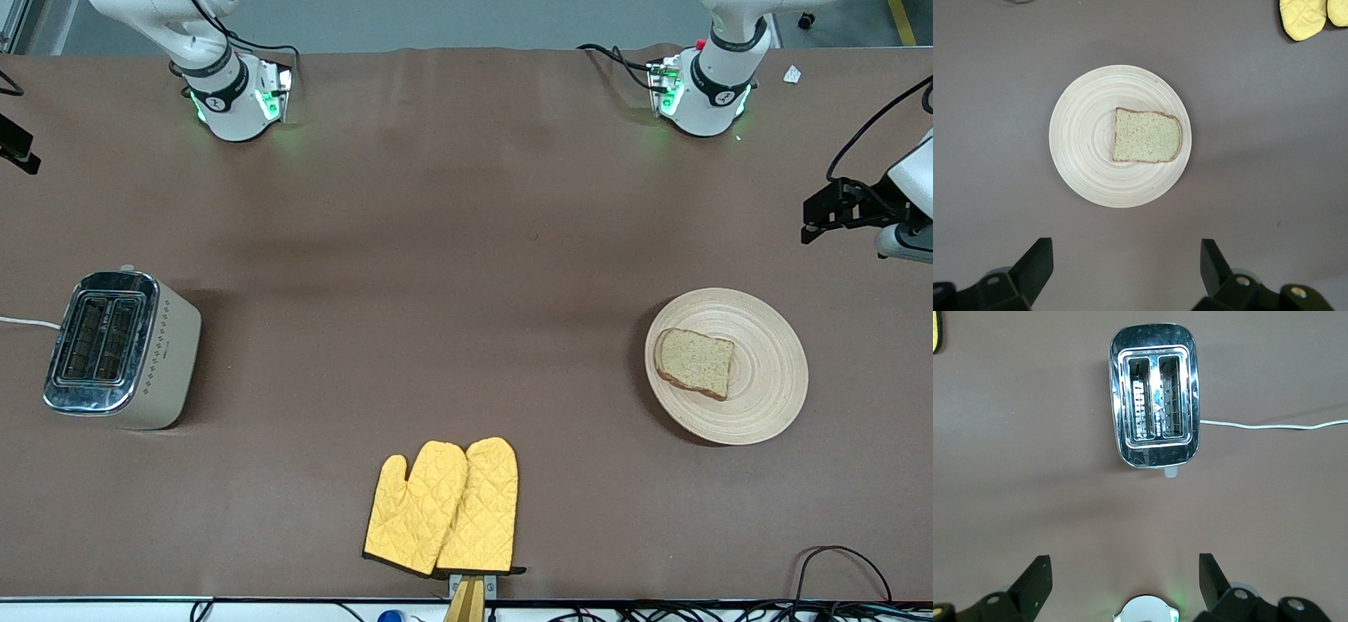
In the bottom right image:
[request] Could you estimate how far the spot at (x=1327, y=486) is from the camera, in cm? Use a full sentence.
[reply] Looking through the camera, the spot at (x=1327, y=486) is about 67.5 cm away.
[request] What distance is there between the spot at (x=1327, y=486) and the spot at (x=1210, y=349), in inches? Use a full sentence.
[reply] The vector from the spot at (x=1327, y=486) to the spot at (x=1210, y=349) has a length of 19.1 in.
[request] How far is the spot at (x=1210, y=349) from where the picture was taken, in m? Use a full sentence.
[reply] From the viewpoint of this photo, the spot at (x=1210, y=349) is 0.599 m away.
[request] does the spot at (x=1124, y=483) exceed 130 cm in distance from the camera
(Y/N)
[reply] N
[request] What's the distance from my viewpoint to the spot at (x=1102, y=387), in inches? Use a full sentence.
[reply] In camera coordinates, the spot at (x=1102, y=387) has a depth of 23.9 in.
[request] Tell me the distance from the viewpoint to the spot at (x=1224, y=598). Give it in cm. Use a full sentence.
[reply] The distance between the lens and the spot at (x=1224, y=598) is 10.4 cm.
